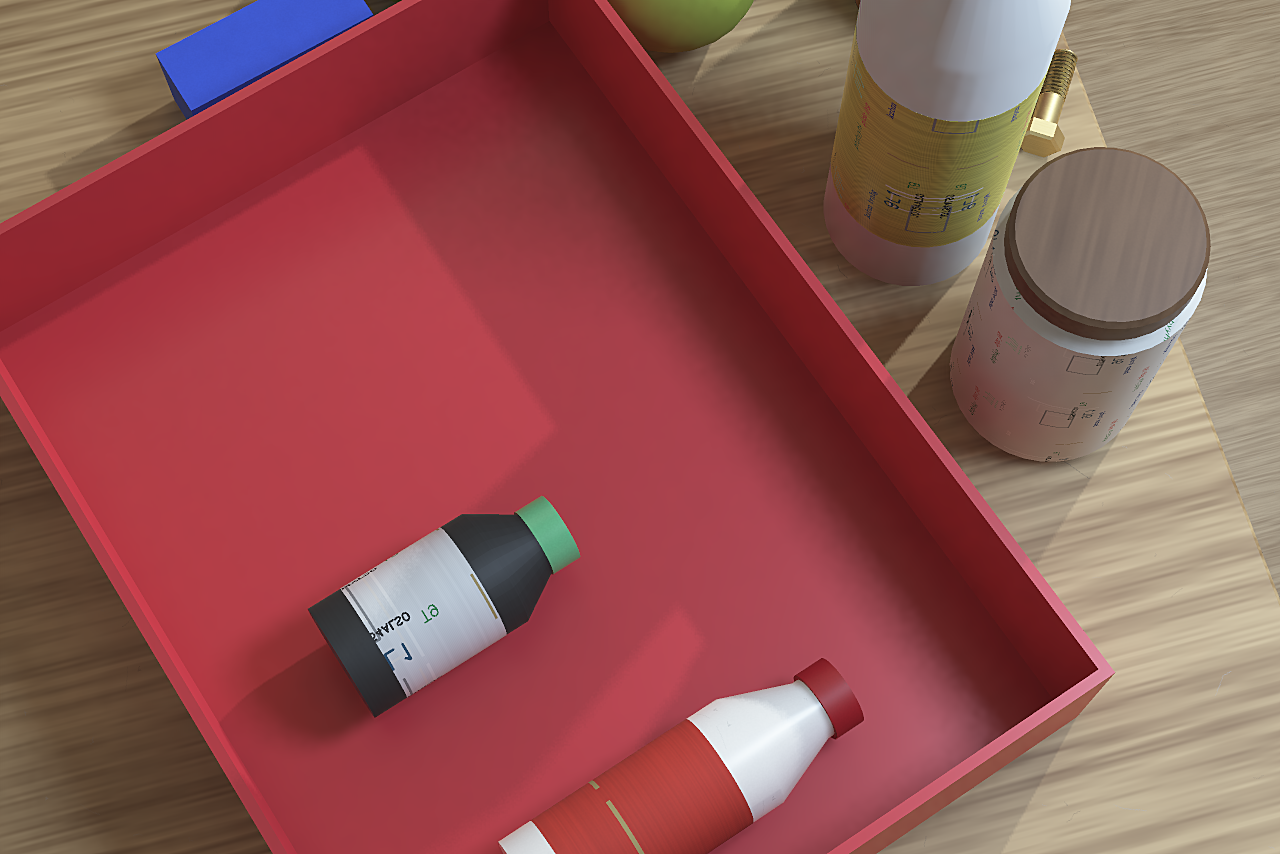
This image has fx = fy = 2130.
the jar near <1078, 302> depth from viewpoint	0.78 metres.
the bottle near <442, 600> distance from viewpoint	0.84 metres.
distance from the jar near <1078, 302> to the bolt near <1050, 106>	0.20 metres.
